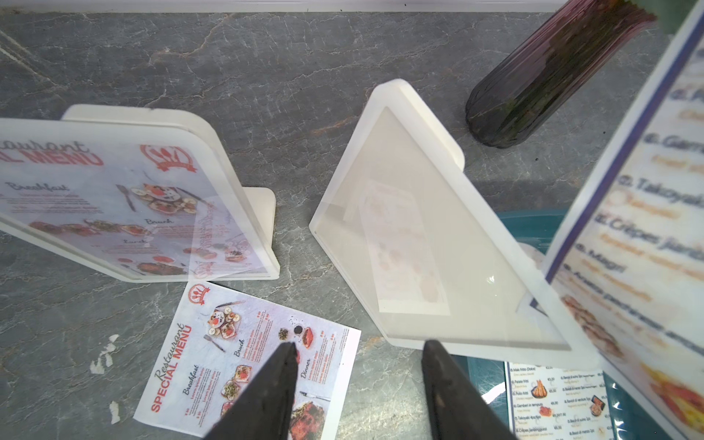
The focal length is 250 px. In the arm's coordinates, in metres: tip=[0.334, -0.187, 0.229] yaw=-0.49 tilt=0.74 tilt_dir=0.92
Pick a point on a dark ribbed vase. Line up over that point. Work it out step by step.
Dark ribbed vase: at (533, 88)
Spot straight below the gripper: (330, 310)
Error right in the image ≈ 0.230 m
Error up in the image ≈ 0.236 m
Image right, in the arm's axes = (cos(yaw), sin(yaw)) = (cos(-0.49), sin(-0.49)) = (0.882, -0.471)
Image up, in the arm's axes = (-sin(yaw), cos(yaw)) = (0.471, 0.882)
Move = error right × image right + error up × image up = 0.230 × (0.882, -0.471) + 0.236 × (0.471, 0.882) = (0.314, 0.100) m
New position = tip + move = (0.334, -0.187) + (0.314, 0.100) = (0.648, -0.087) m
Distance to move = √(0.314² + 0.100²) = 0.330 m
Already lined up (within 0.02 m)? 0.330 ≥ 0.02, so no
